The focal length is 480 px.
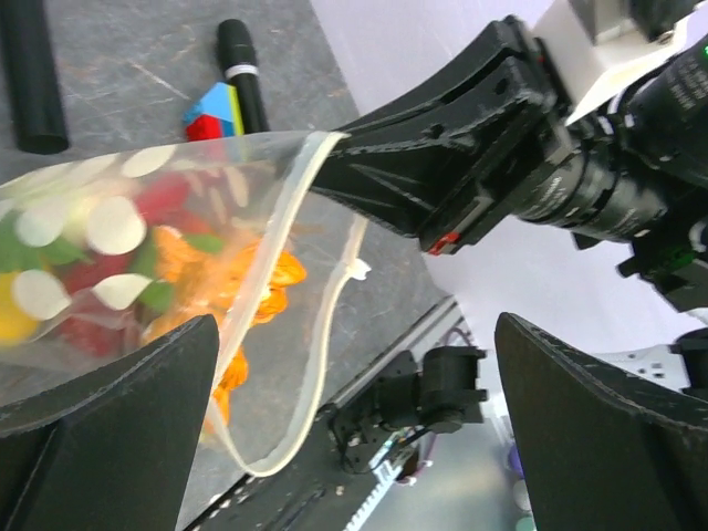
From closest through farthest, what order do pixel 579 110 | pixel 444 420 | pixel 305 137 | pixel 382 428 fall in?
pixel 579 110 → pixel 305 137 → pixel 444 420 → pixel 382 428

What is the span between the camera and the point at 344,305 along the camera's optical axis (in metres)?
0.618

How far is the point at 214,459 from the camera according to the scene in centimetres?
41.7

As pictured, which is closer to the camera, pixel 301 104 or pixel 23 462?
pixel 23 462

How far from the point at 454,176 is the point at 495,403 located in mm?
386

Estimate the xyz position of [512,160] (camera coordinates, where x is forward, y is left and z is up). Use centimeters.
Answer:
(21.2, -7.1, 4.7)

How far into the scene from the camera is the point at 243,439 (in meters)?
0.446

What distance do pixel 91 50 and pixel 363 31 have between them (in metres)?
0.469

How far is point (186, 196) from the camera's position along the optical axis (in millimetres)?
239

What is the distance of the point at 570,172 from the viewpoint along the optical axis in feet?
0.727

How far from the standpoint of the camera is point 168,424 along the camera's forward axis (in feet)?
0.362

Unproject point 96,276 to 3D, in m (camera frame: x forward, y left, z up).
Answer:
(0.247, 0.132, -0.005)

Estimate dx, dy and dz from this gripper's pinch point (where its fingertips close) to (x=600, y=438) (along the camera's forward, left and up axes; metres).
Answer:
(-0.066, -0.043, -0.012)

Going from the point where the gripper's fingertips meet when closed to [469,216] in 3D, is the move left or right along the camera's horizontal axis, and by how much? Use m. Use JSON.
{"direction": "right", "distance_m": 0.055}

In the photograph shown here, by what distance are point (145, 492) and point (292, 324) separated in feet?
1.442

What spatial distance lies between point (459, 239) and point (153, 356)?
174 millimetres

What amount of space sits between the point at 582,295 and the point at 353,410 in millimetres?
413

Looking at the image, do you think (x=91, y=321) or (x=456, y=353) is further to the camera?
(x=456, y=353)

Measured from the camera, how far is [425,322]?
752 millimetres

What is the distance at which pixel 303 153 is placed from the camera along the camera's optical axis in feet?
0.715

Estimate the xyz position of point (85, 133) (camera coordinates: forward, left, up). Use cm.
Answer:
(41.8, 23.4, 11.5)

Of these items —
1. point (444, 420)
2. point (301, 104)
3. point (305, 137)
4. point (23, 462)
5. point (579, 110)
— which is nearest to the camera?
point (23, 462)

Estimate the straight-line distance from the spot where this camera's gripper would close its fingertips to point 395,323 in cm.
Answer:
55.4

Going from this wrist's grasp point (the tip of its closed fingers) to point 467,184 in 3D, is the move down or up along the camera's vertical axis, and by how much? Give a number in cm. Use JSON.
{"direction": "up", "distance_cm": 5.7}

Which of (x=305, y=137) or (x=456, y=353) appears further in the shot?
(x=456, y=353)

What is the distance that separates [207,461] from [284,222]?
0.291 metres

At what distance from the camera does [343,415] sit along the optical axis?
1.779 ft
